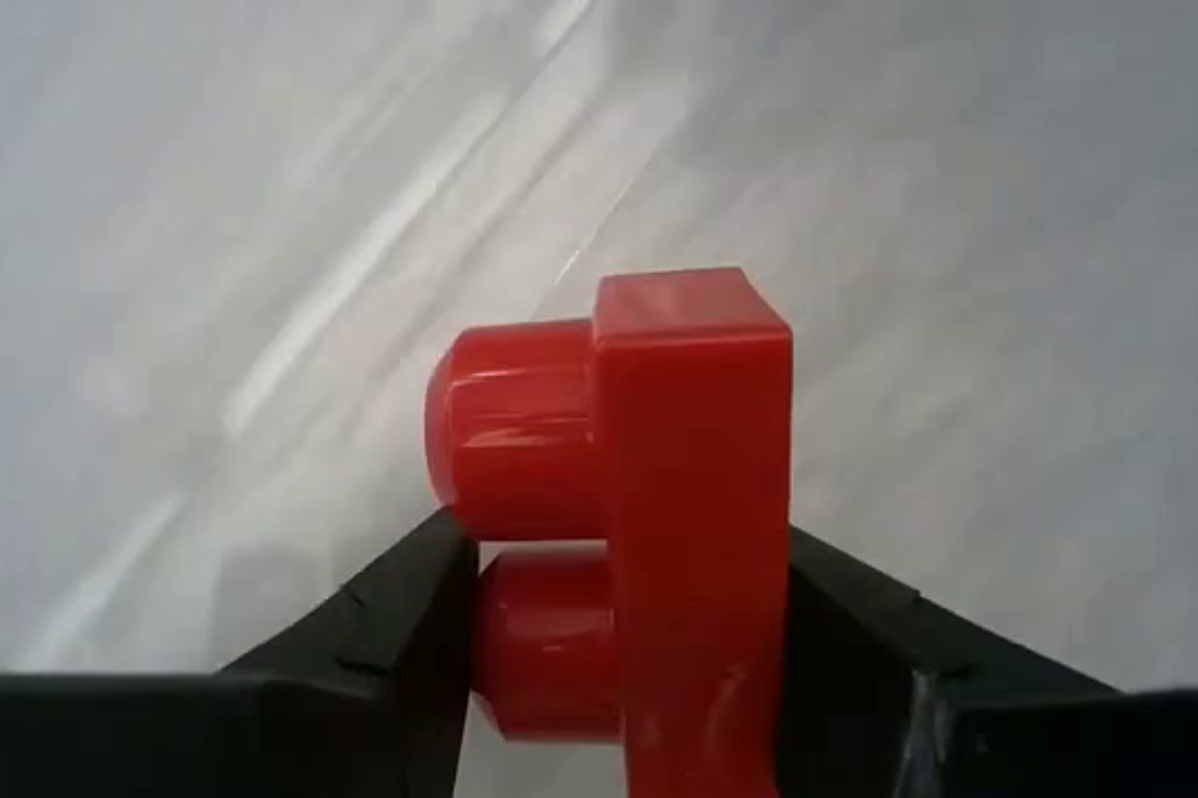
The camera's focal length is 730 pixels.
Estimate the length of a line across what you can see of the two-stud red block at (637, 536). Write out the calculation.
Physical span ≈ 3.6 cm
Edge pixels: (474, 536), (787, 536)
Span in the image = 787 - 474 = 313 px
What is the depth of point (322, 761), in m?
0.049
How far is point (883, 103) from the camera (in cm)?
17.1
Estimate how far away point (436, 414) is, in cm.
8.7
